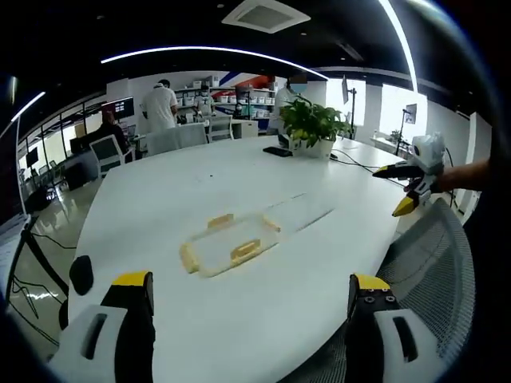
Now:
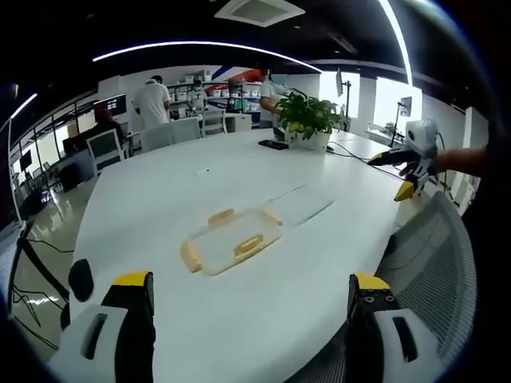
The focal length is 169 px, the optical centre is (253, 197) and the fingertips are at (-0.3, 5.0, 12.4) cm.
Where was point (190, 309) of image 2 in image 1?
[186, 309]
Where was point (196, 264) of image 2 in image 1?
[193, 265]
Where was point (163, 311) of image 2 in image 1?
[163, 310]
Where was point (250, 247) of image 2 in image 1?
[247, 251]
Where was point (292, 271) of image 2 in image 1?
[288, 276]
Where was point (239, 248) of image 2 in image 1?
[236, 252]
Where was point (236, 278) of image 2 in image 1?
[234, 281]
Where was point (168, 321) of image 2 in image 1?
[167, 320]
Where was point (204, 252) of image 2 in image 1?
[201, 254]
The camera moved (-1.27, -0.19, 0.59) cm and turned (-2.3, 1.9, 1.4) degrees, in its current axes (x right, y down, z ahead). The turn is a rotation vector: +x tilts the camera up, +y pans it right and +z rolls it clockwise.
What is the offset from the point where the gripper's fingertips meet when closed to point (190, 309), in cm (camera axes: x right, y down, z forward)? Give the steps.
Same point in image 1: (186, 309)
Lens distortion: too large to triangulate
Depth by eye: about 19.3 cm
Right of the camera: about -9.1 cm
Down from the camera: about 16.3 cm
Offset = (right, down, depth) - fingertips = (-9.1, 16.3, 19.3) - (-0.3, 5.0, 12.4) = (-8.8, 11.3, 6.9) cm
Between the fingers? no
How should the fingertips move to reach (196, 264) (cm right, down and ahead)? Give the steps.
Same point in image 1: (193, 265)
Lens distortion: small
With the camera's turn undone = (193, 265) rotated by (2.3, -1.9, -1.4) degrees = (189, 260)
Shift in x = 189 - 196 = -7 px, too small to triangulate
Depth by eye: about 25.6 cm
Right of the camera: about -9.5 cm
Down from the camera: about 11.2 cm
Offset = (right, down, depth) - fingertips = (-9.5, 11.2, 25.6) - (-0.3, 5.0, 12.4) = (-9.2, 6.2, 13.2) cm
Between the fingers? no
